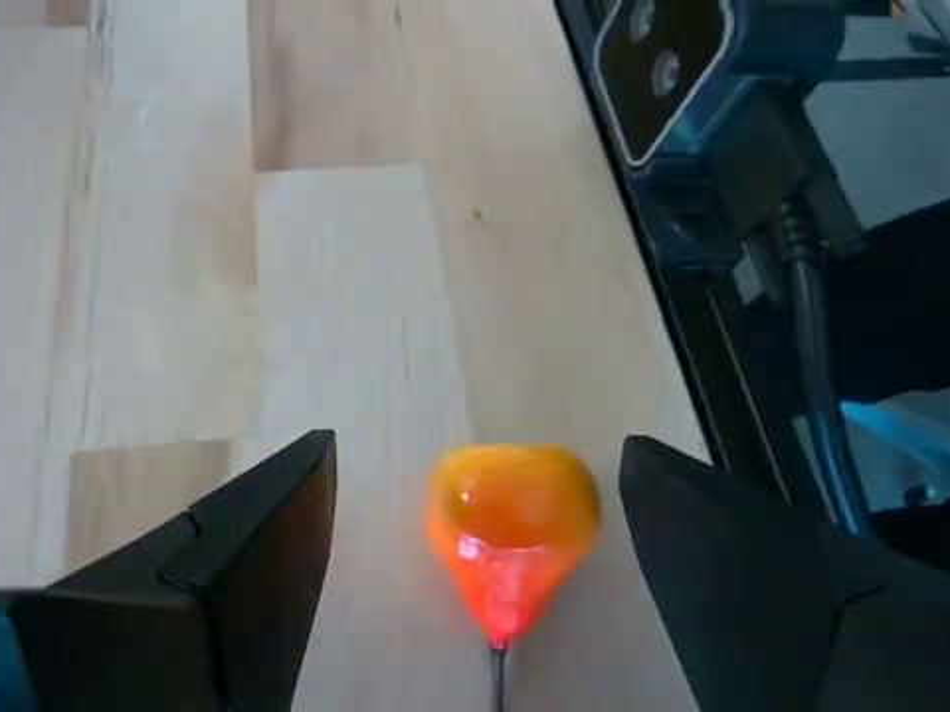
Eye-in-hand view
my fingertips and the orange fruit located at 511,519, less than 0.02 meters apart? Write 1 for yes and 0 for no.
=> 1
